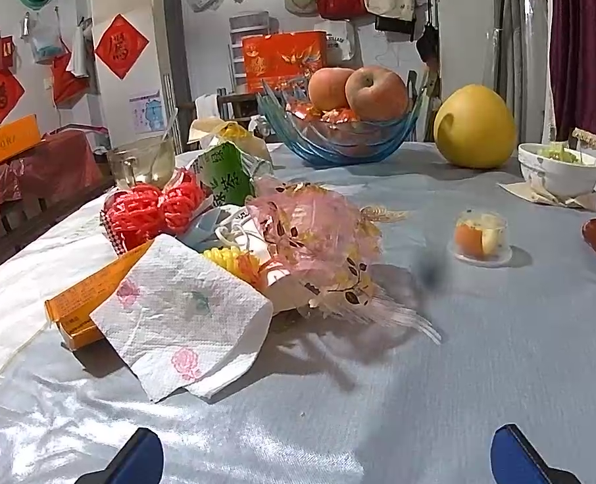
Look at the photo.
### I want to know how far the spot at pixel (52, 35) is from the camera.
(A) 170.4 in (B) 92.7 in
(B) 92.7 in

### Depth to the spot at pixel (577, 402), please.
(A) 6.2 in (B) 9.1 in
(A) 6.2 in

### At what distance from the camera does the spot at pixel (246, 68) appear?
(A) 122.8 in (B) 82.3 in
(B) 82.3 in

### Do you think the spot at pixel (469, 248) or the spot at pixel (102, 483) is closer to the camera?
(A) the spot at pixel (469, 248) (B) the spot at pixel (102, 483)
(B) the spot at pixel (102, 483)

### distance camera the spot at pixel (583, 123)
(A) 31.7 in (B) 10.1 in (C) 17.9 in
(A) 31.7 in

